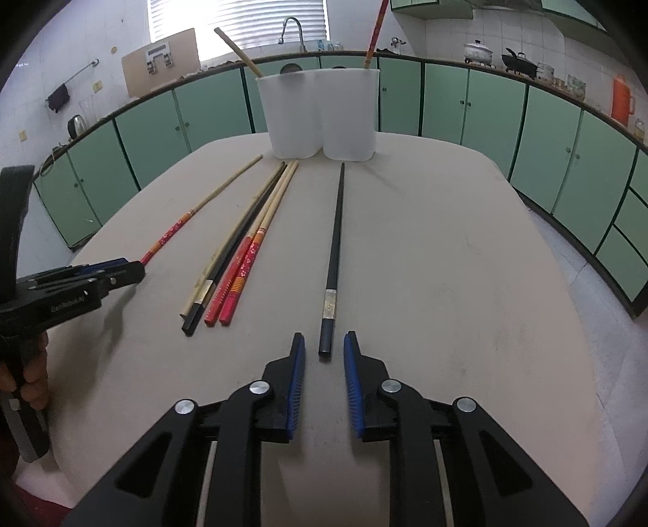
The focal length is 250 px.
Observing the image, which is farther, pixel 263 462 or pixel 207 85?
pixel 207 85

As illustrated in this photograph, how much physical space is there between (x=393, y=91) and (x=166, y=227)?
1.956 m

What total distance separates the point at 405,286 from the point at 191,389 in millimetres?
136

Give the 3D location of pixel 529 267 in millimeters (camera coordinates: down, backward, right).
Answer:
(-7, -147, 162)

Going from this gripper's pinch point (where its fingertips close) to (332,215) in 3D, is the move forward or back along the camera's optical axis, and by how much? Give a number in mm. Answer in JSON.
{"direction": "forward", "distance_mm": 75}

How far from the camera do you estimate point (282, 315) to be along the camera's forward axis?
13.9 cm

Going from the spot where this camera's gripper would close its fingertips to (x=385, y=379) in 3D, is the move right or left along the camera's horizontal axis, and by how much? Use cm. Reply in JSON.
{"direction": "right", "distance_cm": 2.1}

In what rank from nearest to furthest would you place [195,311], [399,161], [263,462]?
[263,462]
[195,311]
[399,161]

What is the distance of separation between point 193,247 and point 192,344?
0.099m

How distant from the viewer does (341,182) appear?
0.245 m

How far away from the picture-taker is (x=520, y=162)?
40.47 inches

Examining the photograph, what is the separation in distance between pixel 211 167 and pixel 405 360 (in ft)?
1.221

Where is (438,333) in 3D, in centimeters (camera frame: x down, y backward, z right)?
(3.1, -12.2, 6.2)

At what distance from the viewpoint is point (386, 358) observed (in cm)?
11.7

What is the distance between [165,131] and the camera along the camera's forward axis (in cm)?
111.6

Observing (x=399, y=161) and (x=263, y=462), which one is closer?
(x=263, y=462)

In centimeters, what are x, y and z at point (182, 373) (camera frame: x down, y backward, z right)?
(5.4, -11.5, -7.9)

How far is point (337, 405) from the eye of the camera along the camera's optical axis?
0.336 feet

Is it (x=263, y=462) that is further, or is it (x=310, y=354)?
(x=310, y=354)

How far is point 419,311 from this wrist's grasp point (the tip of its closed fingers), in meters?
0.056

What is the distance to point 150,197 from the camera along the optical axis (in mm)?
299

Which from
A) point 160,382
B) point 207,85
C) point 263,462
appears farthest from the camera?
point 207,85

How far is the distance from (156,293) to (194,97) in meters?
1.549

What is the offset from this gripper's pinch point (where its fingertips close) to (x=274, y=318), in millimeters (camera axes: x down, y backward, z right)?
(-12, -9, -29)

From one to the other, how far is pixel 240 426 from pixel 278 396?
19 millimetres

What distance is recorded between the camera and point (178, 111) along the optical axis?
1.071 m

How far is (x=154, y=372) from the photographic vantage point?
0.115 m
